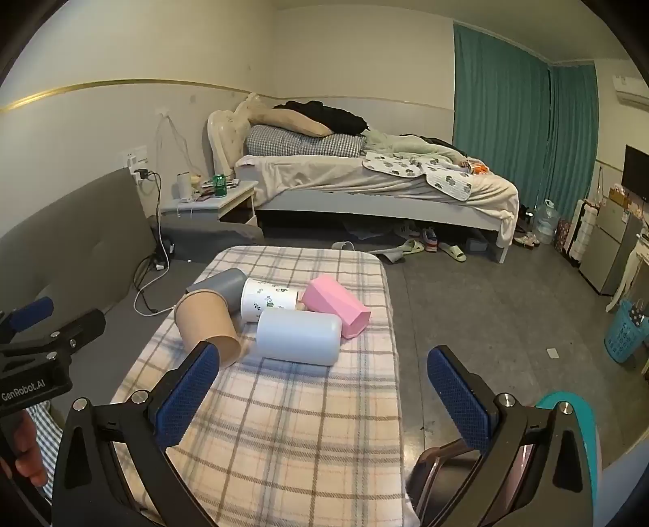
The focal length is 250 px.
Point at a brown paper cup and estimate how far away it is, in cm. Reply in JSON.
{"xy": [201, 315], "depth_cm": 29.5}
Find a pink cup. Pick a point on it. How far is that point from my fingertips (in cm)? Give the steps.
Where the fingertips would meet: at (326, 341), depth: about 12.9 cm
Pink cup: at (325, 295), depth: about 36.7 cm
Ahead = object depth - fingertip depth = 36.7 - 12.9 = 23.8 cm
Right of the fingertips: about 0.1 cm
Down from the fingertips: about -0.3 cm
Distance = sqrt(ahead^2 + right^2 + down^2) = sqrt(23.8^2 + 0.1^2 + (-0.3)^2) = 23.8 cm
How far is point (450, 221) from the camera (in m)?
1.445
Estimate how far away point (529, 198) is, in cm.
249.4
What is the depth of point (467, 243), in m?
1.684
